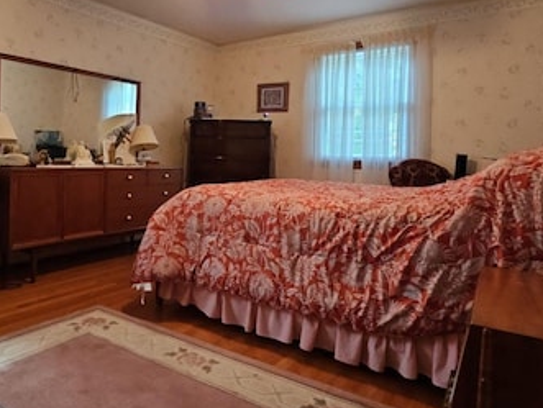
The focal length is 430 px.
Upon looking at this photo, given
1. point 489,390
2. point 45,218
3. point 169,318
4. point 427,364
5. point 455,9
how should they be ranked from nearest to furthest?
point 489,390, point 427,364, point 169,318, point 45,218, point 455,9

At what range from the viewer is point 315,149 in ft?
15.4

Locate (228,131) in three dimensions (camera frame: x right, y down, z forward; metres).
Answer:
(-0.51, -0.83, 4.71)

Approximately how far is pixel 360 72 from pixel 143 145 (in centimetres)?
231

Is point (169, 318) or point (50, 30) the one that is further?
point (50, 30)

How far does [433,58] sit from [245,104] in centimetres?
211

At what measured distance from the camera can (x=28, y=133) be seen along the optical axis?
10.6 feet

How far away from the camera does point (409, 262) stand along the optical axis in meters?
1.89

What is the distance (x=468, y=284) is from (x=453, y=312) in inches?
5.0

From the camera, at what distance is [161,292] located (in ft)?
8.61

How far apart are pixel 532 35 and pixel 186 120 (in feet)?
11.2

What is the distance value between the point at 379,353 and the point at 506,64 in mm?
3050

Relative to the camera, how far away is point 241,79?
5169mm

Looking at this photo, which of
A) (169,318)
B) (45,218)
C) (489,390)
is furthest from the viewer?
(45,218)

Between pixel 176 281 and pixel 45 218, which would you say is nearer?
pixel 176 281

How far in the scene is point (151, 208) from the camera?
3.96m

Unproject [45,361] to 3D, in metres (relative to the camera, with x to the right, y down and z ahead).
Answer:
(-1.04, 0.71, 1.88)

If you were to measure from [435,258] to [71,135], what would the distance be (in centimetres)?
308

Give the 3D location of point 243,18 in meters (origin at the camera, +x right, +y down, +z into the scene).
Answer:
(-0.31, -1.94, 4.27)

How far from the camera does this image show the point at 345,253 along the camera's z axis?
205cm

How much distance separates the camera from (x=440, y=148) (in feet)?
13.8

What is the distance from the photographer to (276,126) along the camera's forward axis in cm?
500
